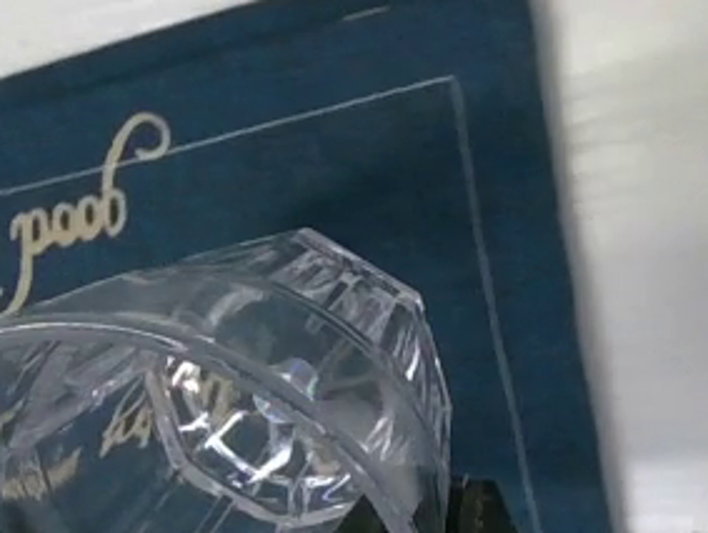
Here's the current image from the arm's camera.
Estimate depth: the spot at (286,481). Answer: Somewhere near 0.209 metres.
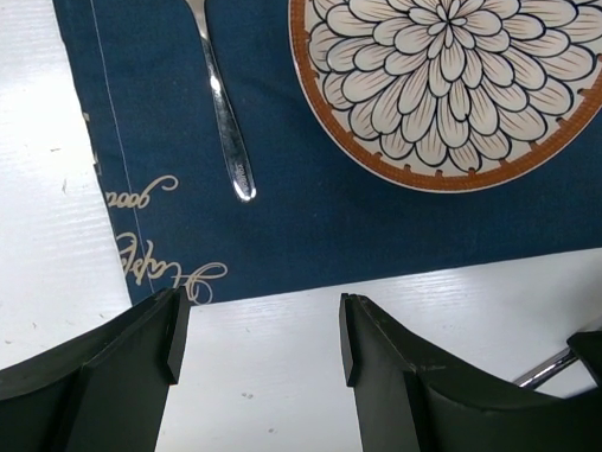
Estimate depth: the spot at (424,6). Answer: Somewhere near 0.298 metres.
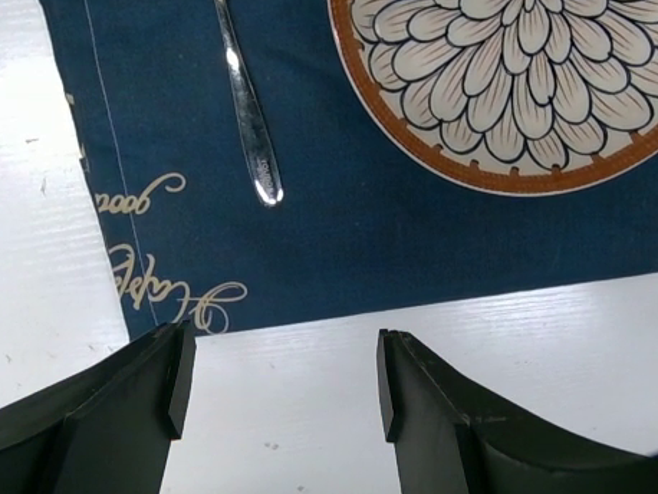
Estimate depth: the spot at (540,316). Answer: Somewhere near 0.354 metres.
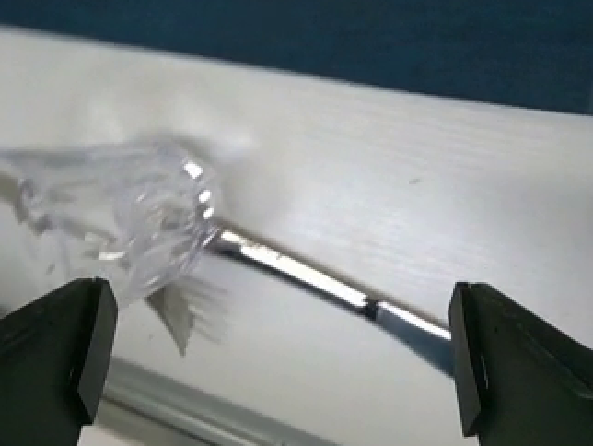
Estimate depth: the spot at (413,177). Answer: Somewhere near 0.286 metres.
